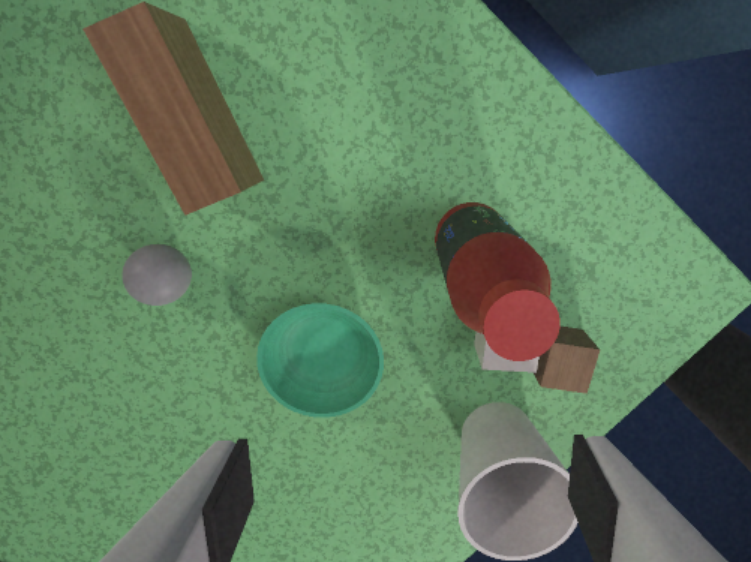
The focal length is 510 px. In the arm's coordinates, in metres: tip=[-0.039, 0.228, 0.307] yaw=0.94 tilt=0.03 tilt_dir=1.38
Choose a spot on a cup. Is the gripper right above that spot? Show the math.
Cup: at (511, 493)
Where the gripper would land: (402, 225)
Error right in the image ≈ 0.074 m
Error up in the image ≈ -0.184 m
Image right, in the arm's axes = (cos(yaw), sin(yaw)) = (cos(0.94), sin(0.94)) = (0.590, 0.808)
Image up, in the arm's axes = (-sin(yaw), cos(yaw)) = (-0.808, 0.590)
Move = error right × image right + error up × image up = 0.074 × (0.590, 0.808) + (-0.184) × (-0.808, 0.590) = (0.192, -0.049) m
Target = tip + move = (-0.039, 0.228) + (0.192, -0.049) = (0.153, 0.179) m
Length of the move = √(0.192² + (-0.049)²) = 0.198 m
Lined up (within 0.02 m)? 0.198 ≥ 0.02, so no
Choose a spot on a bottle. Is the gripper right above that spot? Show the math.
Bottle: at (496, 282)
Where the gripper would land: (402, 225)
Error right in the image ≈ 0.037 m
Error up in the image ≈ 0.004 m
Image right, in the arm's axes = (cos(yaw), sin(yaw)) = (cos(0.94), sin(0.94)) = (0.590, 0.808)
Image up, in the arm's axes = (-sin(yaw), cos(yaw)) = (-0.808, 0.590)
Move = error right × image right + error up × image up = 0.037 × (0.590, 0.808) + 0.004 × (-0.808, 0.590) = (0.019, 0.032) m
Target = tip + move = (-0.039, 0.228) + (0.019, 0.032) = (-0.020, 0.260) m
Length of the move = √(0.019² + 0.032²) = 0.037 m
Lined up (within 0.02 m)? 0.037 ≥ 0.02, so no
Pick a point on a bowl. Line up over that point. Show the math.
Bowl: at (320, 360)
Where the gripper would land: (402, 225)
Error right in the image ≈ -0.058 m
Error up in the image ≈ -0.093 m
Image right, in the arm's axes = (cos(yaw), sin(yaw)) = (cos(0.94), sin(0.94)) = (0.590, 0.808)
Image up, in the arm's axes = (-sin(yaw), cos(yaw)) = (-0.808, 0.590)
Move = error right × image right + error up × image up = -0.058 × (0.590, 0.808) + (-0.093) × (-0.808, 0.590) = (0.041, -0.102) m
Target = tip + move = (-0.039, 0.228) + (0.041, -0.102) = (0.002, 0.126) m
Length of the move = √(0.041² + (-0.102)²) = 0.110 m
Already lined up (within 0.02 m)? 0.110 ≥ 0.02, so no
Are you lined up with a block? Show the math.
Block: at (568, 361)
Where the gripper would land: (402, 225)
Error right in the image ≈ 0.105 m
Error up in the image ≈ -0.083 m
Image right, in the arm's axes = (cos(yaw), sin(yaw)) = (cos(0.94), sin(0.94)) = (0.590, 0.808)
Image up, in the arm's axes = (-sin(yaw), cos(yaw)) = (-0.808, 0.590)
Move = error right × image right + error up × image up = 0.105 × (0.590, 0.808) + (-0.083) × (-0.808, 0.590) = (0.129, 0.036) m
Target = tip + move = (-0.039, 0.228) + (0.129, 0.036) = (0.090, 0.264) m
Length of the move = √(0.129² + 0.036²) = 0.134 m
Lined up (within 0.02 m)? 0.134 ≥ 0.02, so no
